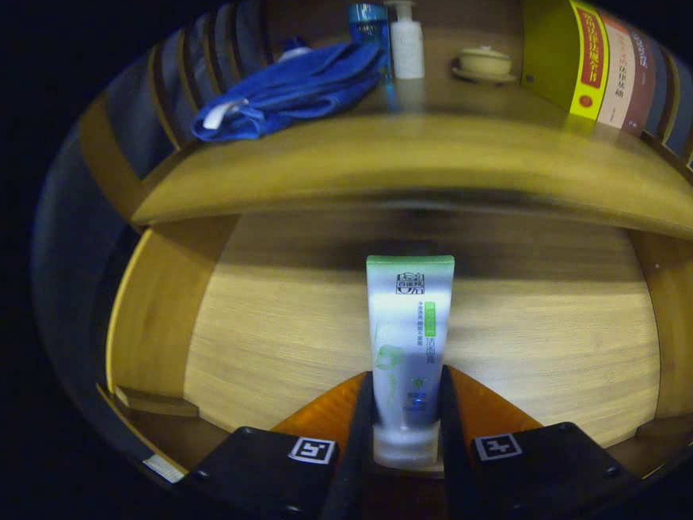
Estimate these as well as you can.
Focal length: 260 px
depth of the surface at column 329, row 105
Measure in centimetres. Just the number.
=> 18.7
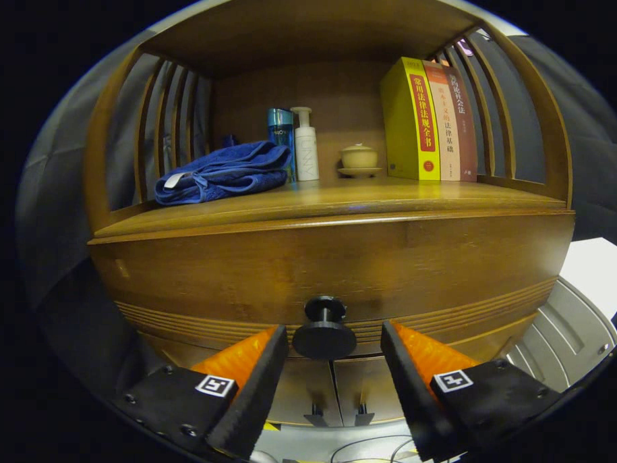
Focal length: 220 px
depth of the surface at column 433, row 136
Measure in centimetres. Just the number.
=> 30.1
